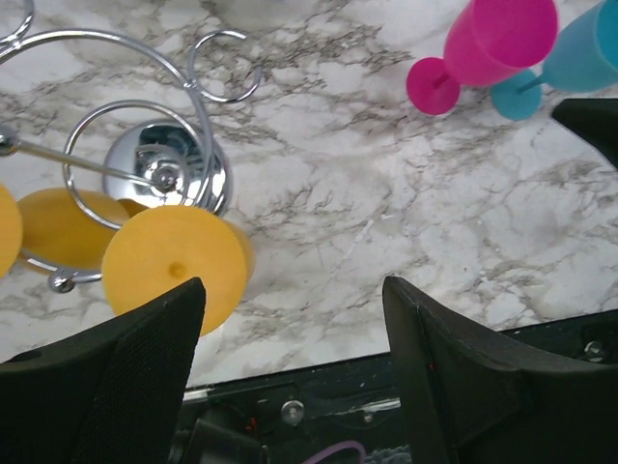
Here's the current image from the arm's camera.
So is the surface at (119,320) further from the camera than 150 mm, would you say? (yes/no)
No.
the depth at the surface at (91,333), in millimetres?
86 mm.
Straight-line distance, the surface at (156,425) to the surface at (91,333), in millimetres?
33 mm.
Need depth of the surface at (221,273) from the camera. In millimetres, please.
208 mm.
